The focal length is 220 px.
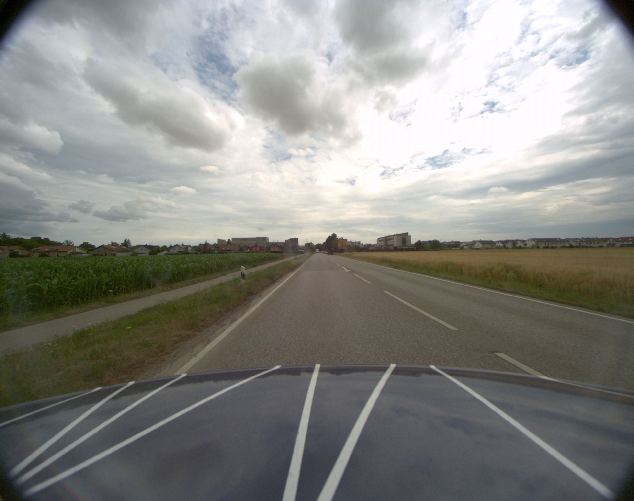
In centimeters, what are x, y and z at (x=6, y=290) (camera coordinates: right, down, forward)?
(-980, 116, 700)

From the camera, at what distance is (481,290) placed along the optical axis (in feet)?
30.0

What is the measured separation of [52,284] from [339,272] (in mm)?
13754

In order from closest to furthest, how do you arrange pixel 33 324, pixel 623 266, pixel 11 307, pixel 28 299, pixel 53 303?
pixel 33 324, pixel 11 307, pixel 28 299, pixel 53 303, pixel 623 266

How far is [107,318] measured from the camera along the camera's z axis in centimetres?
674

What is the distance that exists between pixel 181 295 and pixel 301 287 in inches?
216

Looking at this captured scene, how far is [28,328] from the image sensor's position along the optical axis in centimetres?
590

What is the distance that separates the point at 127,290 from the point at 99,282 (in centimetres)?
156

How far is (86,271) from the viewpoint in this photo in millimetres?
10545

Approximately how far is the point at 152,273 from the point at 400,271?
16.3m

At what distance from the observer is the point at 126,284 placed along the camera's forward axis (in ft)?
34.0

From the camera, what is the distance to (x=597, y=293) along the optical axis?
6.55m

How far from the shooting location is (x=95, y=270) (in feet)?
31.9

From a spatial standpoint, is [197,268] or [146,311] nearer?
[146,311]

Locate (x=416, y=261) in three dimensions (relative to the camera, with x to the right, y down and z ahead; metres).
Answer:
(8.43, 0.75, 19.05)

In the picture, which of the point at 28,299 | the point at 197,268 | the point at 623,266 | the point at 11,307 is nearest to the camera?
the point at 11,307

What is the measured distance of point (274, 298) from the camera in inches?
314

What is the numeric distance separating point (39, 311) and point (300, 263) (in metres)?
20.3

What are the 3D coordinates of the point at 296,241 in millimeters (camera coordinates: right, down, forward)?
(-3275, -1732, 33606)

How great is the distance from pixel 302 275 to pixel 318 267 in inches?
291

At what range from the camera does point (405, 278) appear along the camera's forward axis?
13091 mm

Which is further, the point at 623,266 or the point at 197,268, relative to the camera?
the point at 197,268
